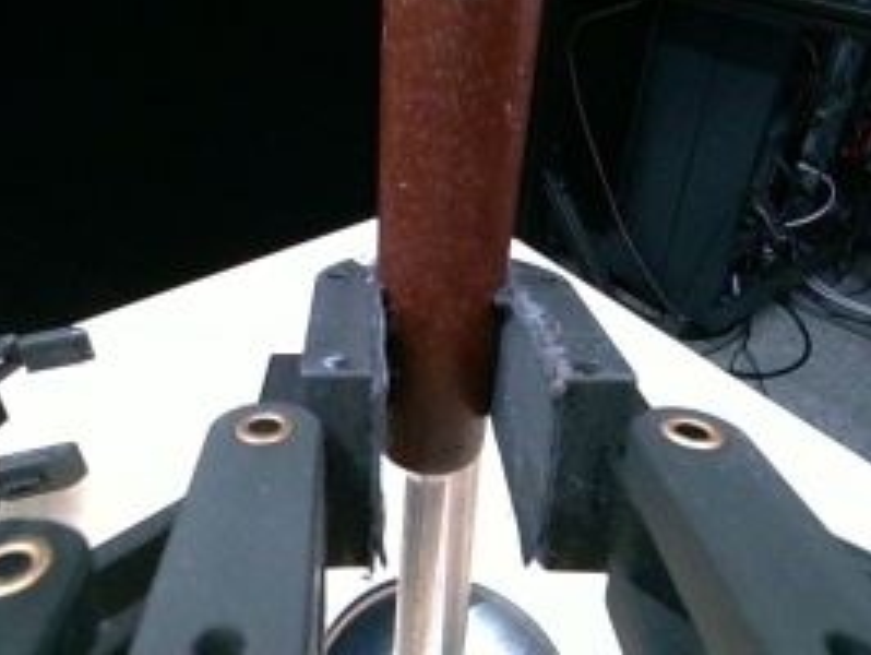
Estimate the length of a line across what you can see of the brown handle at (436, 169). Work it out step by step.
Actual size ≈ 1.6 cm
Edge pixels: (382, 168), (519, 172)
Size in pixels = √((519 − 382)² + (172 − 168)²) = 137 px
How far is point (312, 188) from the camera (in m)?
1.315
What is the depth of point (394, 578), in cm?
39.3
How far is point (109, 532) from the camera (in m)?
0.428
